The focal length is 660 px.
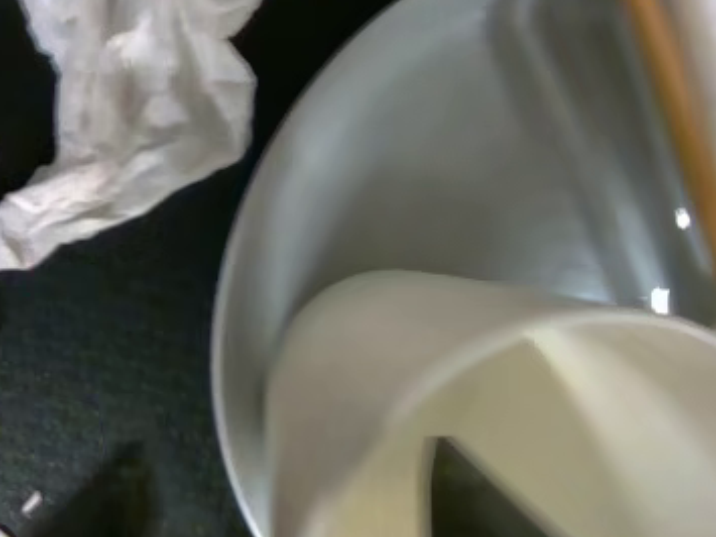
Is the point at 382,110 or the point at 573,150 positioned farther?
the point at 573,150

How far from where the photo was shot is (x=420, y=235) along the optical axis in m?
0.165

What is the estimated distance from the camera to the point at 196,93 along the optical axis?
0.124 meters

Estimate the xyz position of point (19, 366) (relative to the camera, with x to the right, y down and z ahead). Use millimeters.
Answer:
(-77, 22, 144)

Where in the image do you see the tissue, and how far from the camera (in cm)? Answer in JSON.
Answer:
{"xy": [101, 79], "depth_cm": 11.3}

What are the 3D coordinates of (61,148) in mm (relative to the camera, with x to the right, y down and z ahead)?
(-55, -22, 117)

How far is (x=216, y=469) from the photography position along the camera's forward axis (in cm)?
16.2

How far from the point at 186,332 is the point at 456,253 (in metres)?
0.070

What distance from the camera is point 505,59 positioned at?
6.41 inches

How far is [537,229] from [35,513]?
143mm

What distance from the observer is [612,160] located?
6.99 inches

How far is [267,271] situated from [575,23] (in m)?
0.100

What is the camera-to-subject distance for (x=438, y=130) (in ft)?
0.529

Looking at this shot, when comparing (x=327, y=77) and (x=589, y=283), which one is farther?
(x=589, y=283)

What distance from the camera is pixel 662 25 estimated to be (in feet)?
0.481

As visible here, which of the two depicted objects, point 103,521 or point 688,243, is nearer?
point 103,521

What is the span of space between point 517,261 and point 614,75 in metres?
0.054

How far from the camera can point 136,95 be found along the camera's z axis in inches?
4.58

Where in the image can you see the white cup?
(535, 443)
